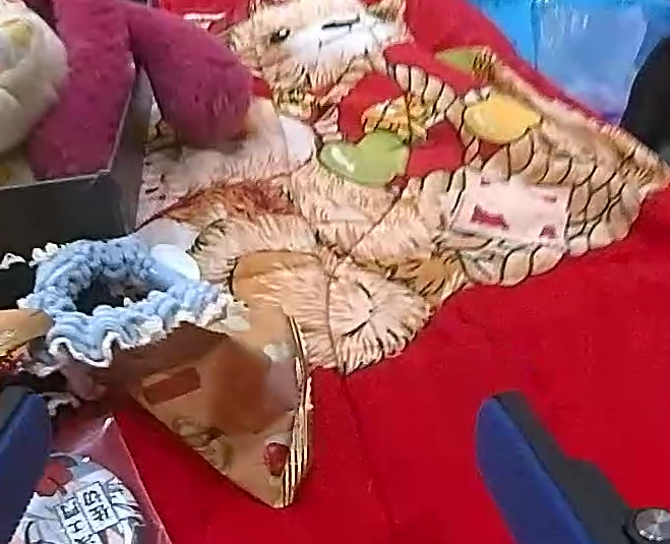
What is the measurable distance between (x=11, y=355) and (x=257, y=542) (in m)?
0.077

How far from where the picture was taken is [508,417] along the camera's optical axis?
107mm

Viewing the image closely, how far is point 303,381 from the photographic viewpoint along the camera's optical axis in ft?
0.545

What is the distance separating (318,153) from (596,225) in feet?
0.388

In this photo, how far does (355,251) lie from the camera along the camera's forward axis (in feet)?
0.726

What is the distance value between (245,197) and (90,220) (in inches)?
2.49

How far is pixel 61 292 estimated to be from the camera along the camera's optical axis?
17.1 centimetres

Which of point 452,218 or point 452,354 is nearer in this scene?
point 452,354

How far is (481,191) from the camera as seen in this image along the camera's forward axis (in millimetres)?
238

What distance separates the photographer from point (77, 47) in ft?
0.716

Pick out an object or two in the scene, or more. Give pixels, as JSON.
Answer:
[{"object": "blue scrunchie", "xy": [121, 301]}]

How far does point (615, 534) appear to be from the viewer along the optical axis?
0.249 ft

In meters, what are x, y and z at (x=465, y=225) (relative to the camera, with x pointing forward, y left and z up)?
(0.226, -0.048, 0.017)

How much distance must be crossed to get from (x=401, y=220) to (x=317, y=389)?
8.2cm

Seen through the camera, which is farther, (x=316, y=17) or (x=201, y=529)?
(x=316, y=17)

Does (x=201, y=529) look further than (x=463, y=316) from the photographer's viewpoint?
No

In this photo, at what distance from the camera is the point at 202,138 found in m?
0.250

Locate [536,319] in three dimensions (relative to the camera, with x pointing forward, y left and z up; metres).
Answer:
(0.194, -0.065, -0.016)
